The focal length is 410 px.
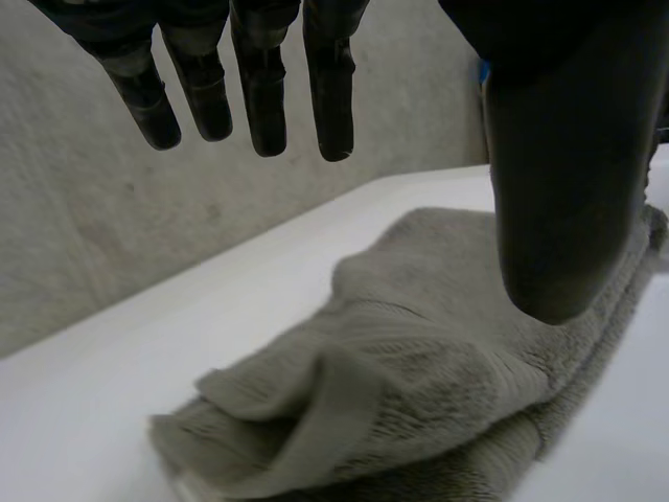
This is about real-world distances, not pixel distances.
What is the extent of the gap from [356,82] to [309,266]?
1.860 ft

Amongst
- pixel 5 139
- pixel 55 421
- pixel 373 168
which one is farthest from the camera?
pixel 373 168

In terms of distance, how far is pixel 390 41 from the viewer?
3.321 ft

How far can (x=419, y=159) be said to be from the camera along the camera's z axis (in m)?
1.12

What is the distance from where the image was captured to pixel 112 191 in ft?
1.95

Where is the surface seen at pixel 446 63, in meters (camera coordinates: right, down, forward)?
(0.325, -0.559, 1.192)

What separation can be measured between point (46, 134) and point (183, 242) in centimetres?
23.4

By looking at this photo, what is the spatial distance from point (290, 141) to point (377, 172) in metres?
0.27

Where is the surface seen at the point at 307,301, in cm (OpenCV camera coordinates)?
(-3.0, 5.2, 45.1)

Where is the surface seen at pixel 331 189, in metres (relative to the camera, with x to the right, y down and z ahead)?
(-0.008, -0.141, 0.896)

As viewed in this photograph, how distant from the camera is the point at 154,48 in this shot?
0.62m

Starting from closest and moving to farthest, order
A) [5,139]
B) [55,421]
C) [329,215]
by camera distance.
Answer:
[55,421]
[5,139]
[329,215]

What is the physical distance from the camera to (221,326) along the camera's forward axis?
445mm

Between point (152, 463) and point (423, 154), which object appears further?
point (423, 154)

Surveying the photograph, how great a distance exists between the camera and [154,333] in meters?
0.47

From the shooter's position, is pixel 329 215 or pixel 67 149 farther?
pixel 329 215

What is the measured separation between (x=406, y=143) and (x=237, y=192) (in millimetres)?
526

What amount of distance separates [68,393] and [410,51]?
1055 mm

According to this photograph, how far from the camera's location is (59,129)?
0.55 metres

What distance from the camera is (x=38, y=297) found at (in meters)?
0.54

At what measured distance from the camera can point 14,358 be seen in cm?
50.9

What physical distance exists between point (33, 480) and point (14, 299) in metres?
0.32

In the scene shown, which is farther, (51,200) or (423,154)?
(423,154)
